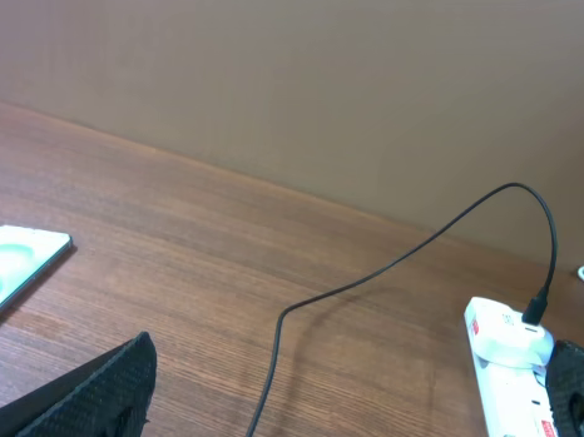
Relative to the TCP, is the phone off to the right?
A. No
B. Yes

A

Along the gripper's pointing direction, would the phone lie beyond a 10 centimetres advance?
A. No
B. Yes

B

